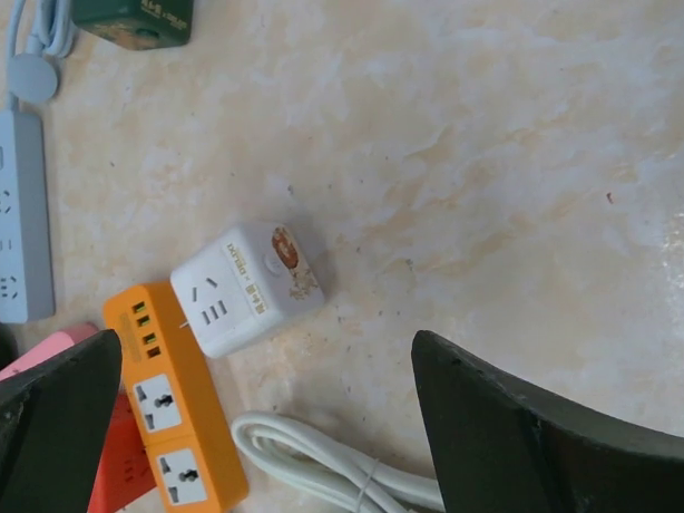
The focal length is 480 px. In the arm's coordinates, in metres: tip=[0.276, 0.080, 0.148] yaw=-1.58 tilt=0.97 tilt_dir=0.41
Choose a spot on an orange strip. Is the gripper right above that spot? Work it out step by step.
Orange strip: at (175, 412)
Where the gripper would land: (395, 306)
Error right in the image ≈ -0.133 m
Error up in the image ≈ -0.072 m
Image right, in the arm's axes = (cos(yaw), sin(yaw)) = (cos(-1.58), sin(-1.58)) = (-0.009, -1.000)
Image up, in the arm's axes = (-sin(yaw), cos(yaw)) = (1.000, -0.009)
Move = error right * image right + error up * image up = -0.133 * (-0.009, -1.000) + (-0.072) * (1.000, -0.009) = (-0.071, 0.134) m
New position = tip + move = (0.276, 0.080) + (-0.071, 0.134) = (0.205, 0.214) m
Distance to move = sqrt((-0.071)^2 + 0.134^2) = 0.152 m
Lined up (within 0.02 m)? 0.152 >= 0.02, so no
